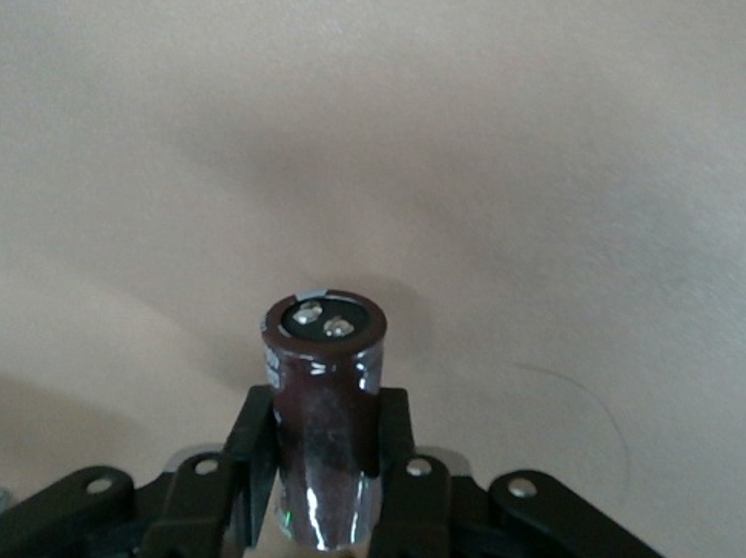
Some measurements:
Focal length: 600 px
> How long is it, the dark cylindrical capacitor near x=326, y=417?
about 66 millimetres
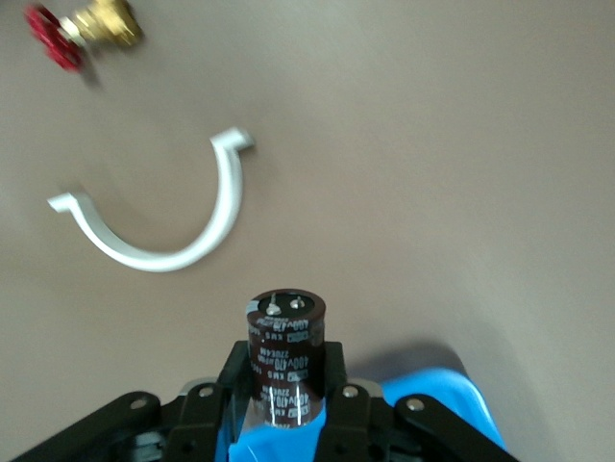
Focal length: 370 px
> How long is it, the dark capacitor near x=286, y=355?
about 53 millimetres
